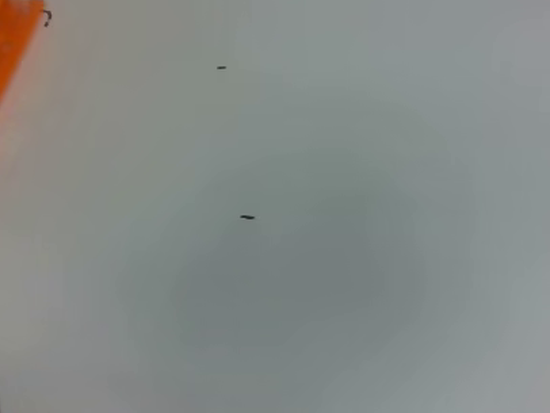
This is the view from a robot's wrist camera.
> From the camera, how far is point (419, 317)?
Close to 415 millimeters.
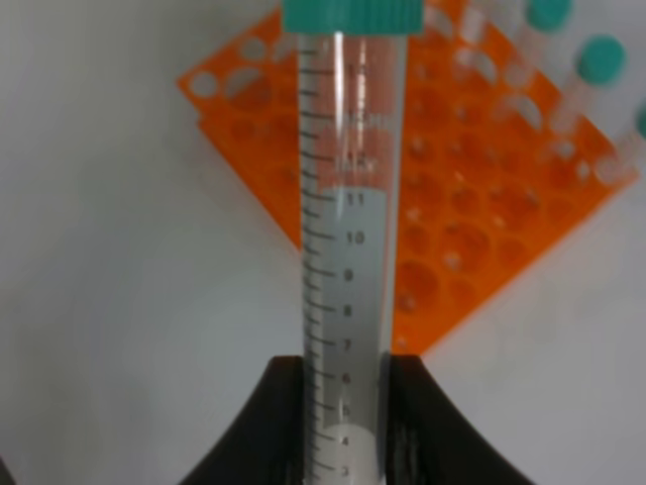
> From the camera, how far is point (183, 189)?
Close to 380 millimeters.
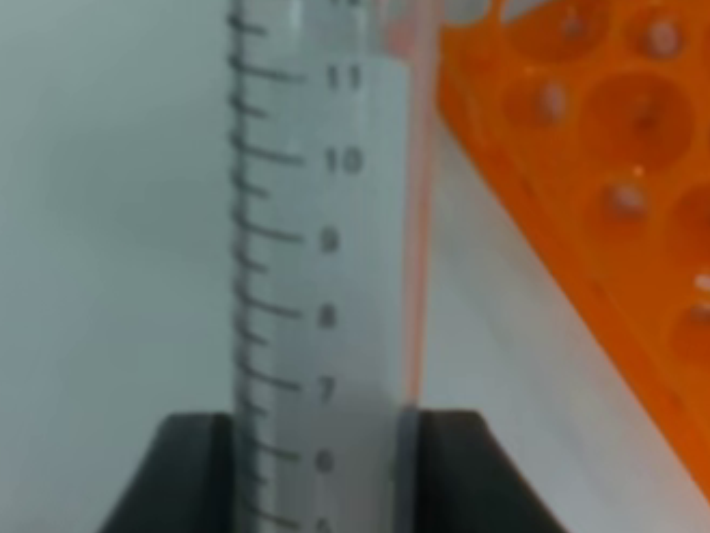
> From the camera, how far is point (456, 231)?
Close to 363 millimeters.
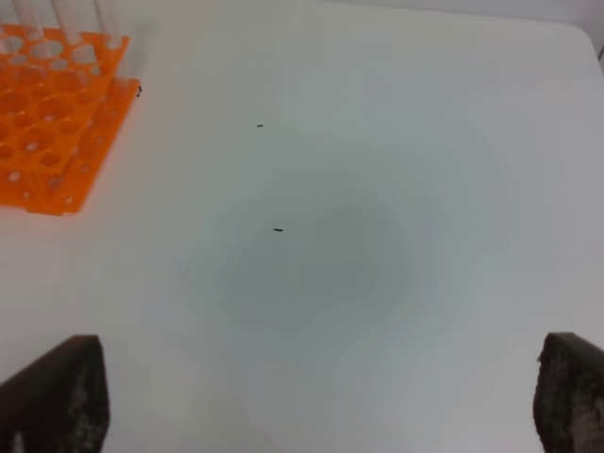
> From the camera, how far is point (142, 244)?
Close to 440 millimeters.
